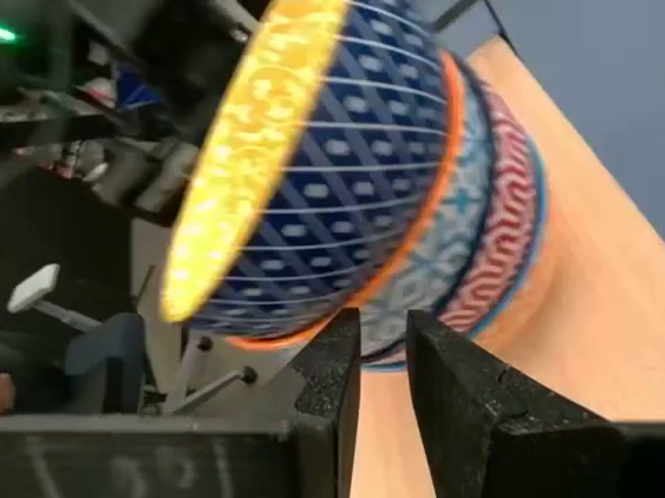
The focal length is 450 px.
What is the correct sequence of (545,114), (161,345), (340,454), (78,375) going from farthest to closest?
(161,345) > (78,375) > (545,114) > (340,454)

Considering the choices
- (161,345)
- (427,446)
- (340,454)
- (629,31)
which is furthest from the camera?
(161,345)

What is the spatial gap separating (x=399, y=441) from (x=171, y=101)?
8.26 inches

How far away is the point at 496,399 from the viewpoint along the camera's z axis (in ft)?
0.20

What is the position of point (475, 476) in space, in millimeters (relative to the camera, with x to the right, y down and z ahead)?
(20, 32, 62)

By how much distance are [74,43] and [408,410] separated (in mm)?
271

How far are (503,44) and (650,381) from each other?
0.672 ft

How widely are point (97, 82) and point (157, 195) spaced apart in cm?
8.1

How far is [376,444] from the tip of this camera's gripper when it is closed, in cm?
13.7

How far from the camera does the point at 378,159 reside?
0.11m

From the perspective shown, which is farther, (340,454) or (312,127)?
(312,127)

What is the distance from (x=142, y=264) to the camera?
110.10 inches

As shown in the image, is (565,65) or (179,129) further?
(565,65)

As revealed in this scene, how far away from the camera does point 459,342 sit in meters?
0.08

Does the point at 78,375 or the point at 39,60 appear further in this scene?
the point at 78,375

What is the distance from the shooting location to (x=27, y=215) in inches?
90.90

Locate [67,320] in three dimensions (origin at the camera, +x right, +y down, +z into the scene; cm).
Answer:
(-96.8, 26.1, 164.1)

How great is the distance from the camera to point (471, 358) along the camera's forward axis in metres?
0.07

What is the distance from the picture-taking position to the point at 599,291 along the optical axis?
18.3 centimetres

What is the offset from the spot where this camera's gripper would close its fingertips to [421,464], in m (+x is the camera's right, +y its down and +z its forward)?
(0.028, 0.080, 0.094)

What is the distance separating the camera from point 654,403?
0.511ft

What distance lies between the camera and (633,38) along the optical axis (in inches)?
14.87

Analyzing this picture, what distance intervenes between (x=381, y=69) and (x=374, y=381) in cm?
17.3

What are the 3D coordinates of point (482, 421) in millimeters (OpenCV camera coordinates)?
(20, 23, 59)

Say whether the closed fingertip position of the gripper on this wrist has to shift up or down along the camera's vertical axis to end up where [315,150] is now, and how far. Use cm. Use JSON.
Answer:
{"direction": "up", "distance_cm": 4.1}

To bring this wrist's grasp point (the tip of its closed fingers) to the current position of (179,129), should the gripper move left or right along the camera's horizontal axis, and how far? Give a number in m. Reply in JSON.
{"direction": "left", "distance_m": 0.096}

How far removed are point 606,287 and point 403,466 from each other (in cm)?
12.0
